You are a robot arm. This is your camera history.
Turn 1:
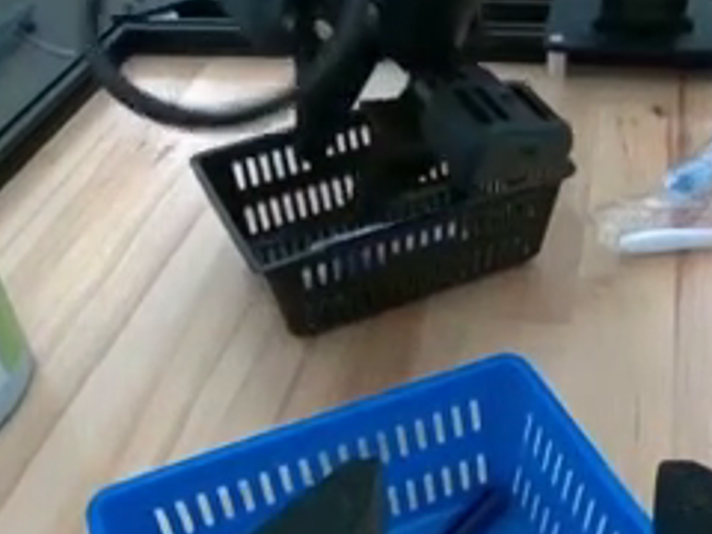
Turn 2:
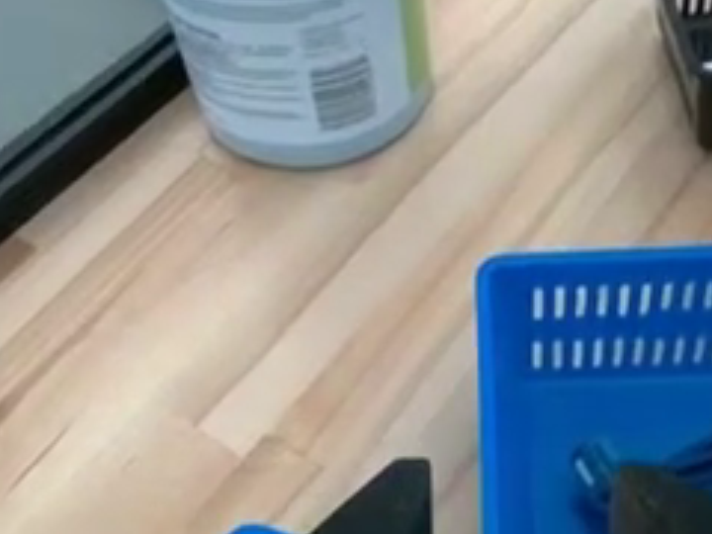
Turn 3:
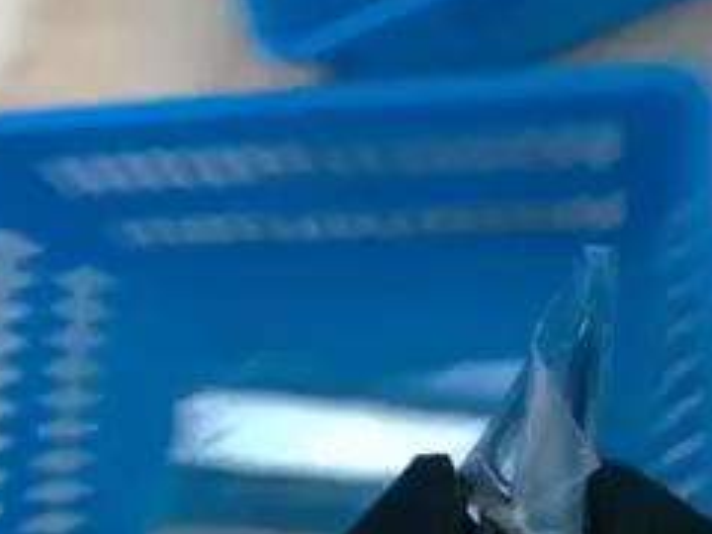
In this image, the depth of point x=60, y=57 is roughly 27.8 cm.
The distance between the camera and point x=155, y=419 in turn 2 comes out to 35.4 cm.
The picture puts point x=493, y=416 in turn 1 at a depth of 34.1 cm.
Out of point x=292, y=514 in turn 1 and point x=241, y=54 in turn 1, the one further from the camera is point x=241, y=54 in turn 1.
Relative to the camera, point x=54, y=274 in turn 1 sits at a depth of 51.3 cm.
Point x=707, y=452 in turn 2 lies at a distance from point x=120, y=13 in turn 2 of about 200.5 cm.
